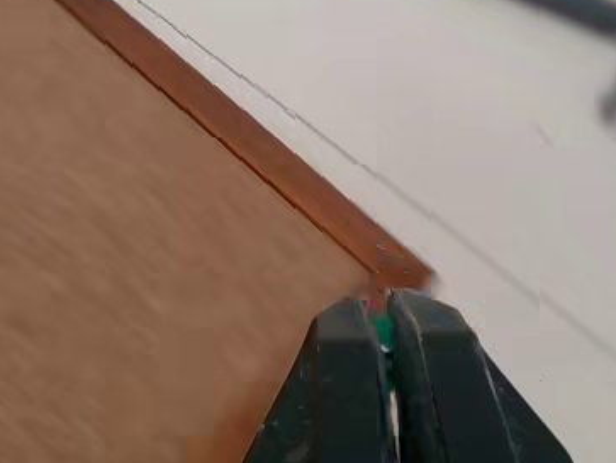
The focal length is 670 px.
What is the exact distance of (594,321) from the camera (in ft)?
0.791

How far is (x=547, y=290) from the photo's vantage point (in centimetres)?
24.3

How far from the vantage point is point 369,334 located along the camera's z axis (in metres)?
0.082

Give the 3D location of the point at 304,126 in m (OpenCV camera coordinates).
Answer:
(-0.001, -0.039, 0.252)

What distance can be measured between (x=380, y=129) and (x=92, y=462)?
16.3 cm

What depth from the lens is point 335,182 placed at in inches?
9.42

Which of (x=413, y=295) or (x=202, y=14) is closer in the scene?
(x=413, y=295)

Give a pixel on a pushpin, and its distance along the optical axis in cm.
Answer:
[380, 329], 8.7 cm

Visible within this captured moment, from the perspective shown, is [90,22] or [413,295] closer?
[413,295]

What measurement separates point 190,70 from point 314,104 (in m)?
0.048

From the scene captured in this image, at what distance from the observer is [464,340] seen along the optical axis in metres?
0.079

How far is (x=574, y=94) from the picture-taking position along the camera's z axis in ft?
1.068

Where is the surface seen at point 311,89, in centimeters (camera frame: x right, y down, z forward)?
(0.1, -5.6, 26.5)

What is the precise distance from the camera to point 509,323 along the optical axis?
0.748 feet

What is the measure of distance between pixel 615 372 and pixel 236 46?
18.5cm

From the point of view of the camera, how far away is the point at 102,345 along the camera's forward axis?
176mm

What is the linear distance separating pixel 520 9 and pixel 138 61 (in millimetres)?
217
